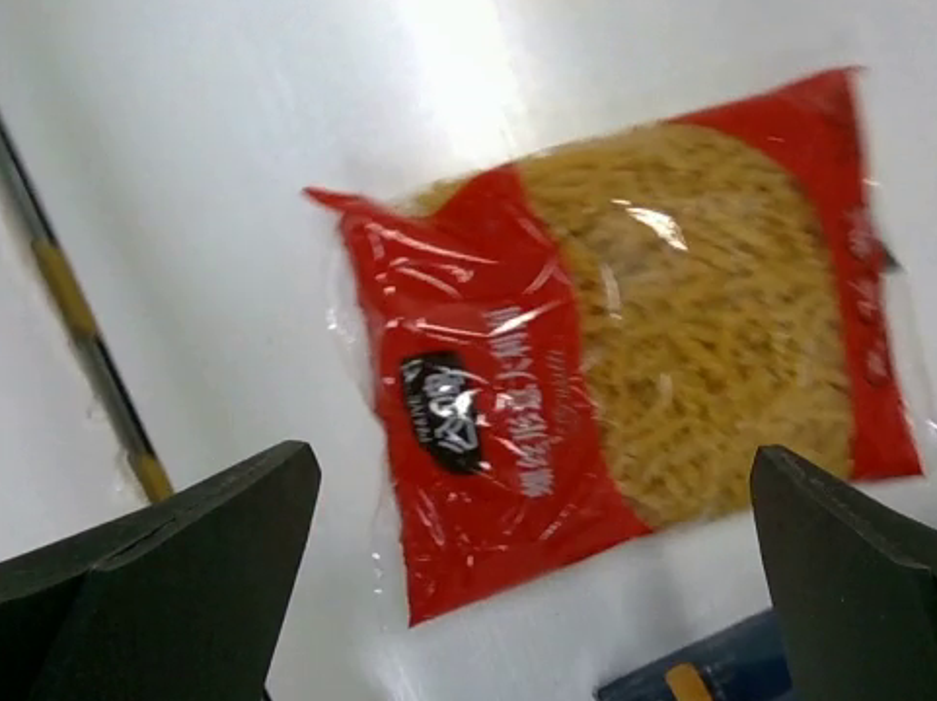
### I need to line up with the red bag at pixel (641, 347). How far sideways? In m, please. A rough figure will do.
right 0.03 meters

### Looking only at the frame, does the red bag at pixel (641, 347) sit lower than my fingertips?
no

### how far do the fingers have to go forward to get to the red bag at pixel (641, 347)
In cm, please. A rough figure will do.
10 centimeters

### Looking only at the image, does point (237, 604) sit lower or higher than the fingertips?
lower

